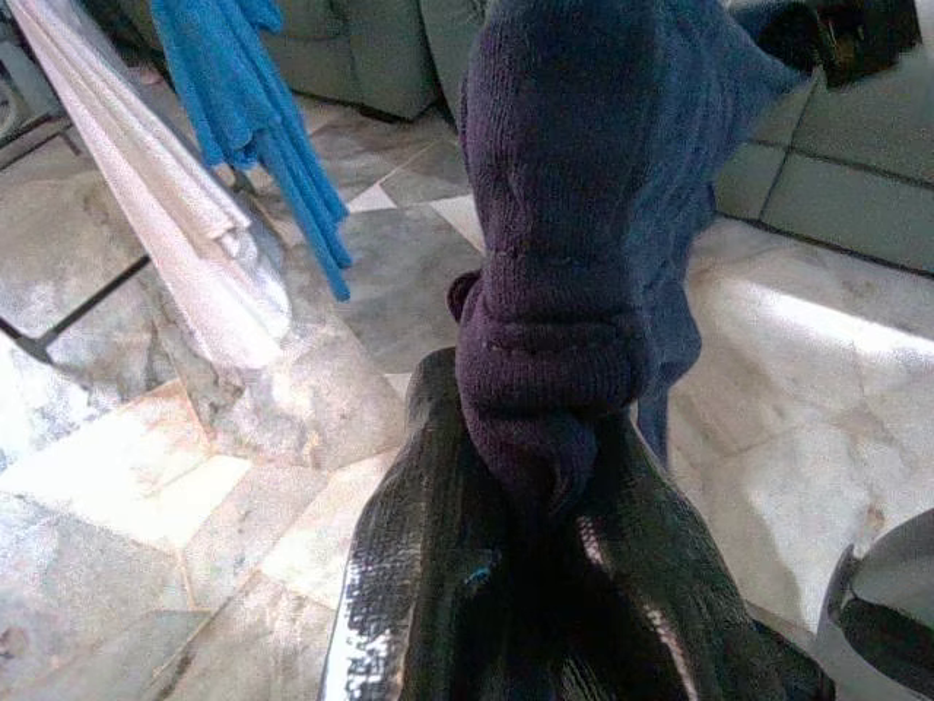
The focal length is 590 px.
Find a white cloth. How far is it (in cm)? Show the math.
Location: (193, 230)
Edges: (114, 195), (192, 151)
Size in the image = √((192 − 114)² + (195 − 151)²) = 90 px
True size ≈ 12.4 cm
Distance = focal length × true size / size in the image = 590 × 12.4 / 90 = 81.3 cm
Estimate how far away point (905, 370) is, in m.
0.979
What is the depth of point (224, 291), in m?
0.935
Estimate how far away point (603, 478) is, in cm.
6.3
